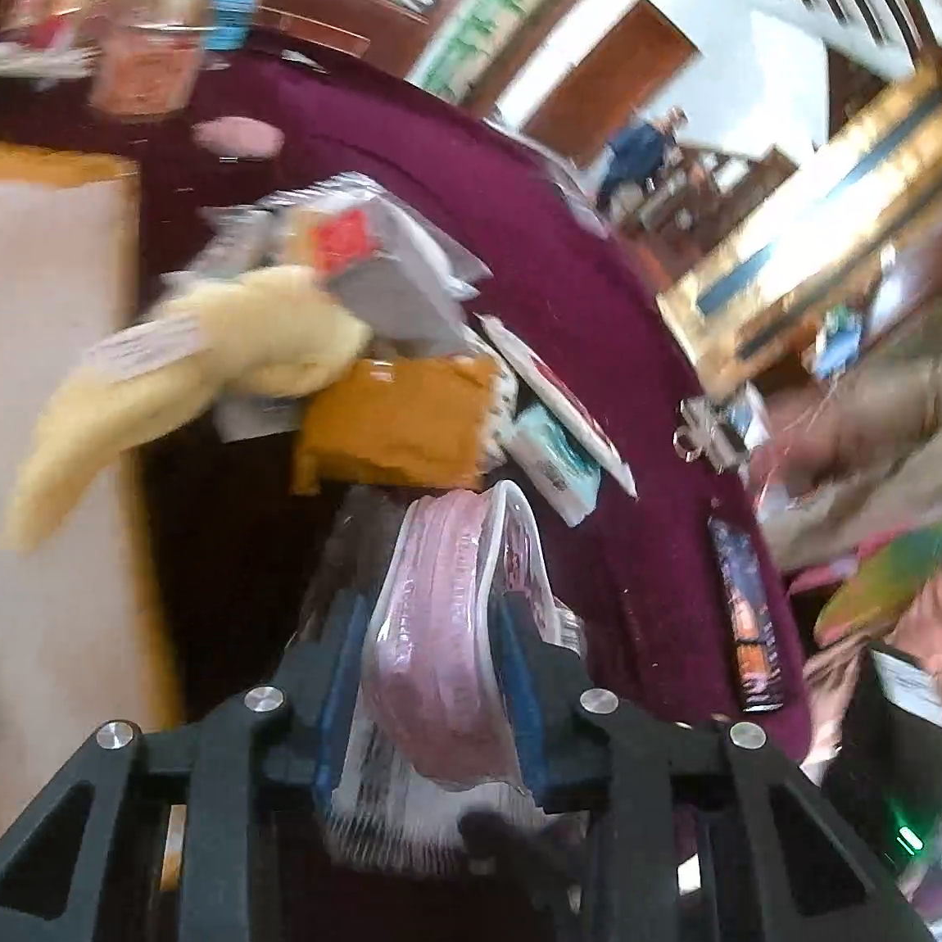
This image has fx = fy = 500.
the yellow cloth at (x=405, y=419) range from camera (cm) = 18.9
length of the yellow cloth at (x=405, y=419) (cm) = 7.0
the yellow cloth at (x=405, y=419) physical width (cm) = 4.7
